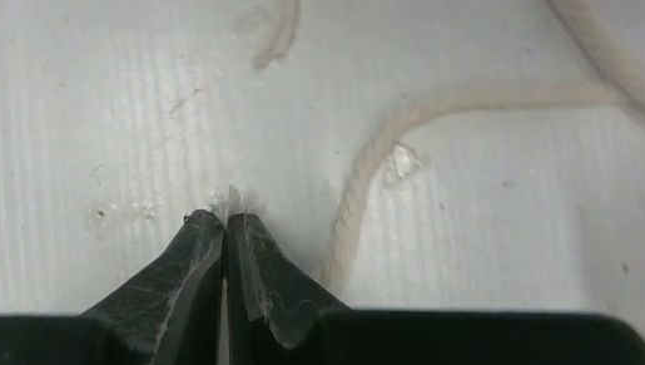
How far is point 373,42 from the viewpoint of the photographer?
0.519 feet

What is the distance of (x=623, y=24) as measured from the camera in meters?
0.160

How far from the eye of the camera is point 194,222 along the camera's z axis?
0.430 ft

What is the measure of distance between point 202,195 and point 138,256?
0.026 m

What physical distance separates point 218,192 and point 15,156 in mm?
64

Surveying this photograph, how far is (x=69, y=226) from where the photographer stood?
0.152 meters

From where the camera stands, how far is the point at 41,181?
153 millimetres

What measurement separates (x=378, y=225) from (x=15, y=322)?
0.127 meters

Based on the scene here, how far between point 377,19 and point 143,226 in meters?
0.090

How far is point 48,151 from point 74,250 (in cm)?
3.1

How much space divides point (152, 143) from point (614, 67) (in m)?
0.130

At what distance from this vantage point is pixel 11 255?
0.495ft

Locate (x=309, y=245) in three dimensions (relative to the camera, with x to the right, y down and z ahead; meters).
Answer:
(-0.004, 0.017, 0.154)

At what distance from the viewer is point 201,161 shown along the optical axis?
155 mm

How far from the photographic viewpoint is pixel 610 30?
0.523 ft

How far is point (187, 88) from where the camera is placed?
156 millimetres

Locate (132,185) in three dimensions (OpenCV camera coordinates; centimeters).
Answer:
(-5.6, 0.1, 15.4)

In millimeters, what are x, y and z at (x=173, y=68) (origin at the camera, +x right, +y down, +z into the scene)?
(-44, -34, 157)
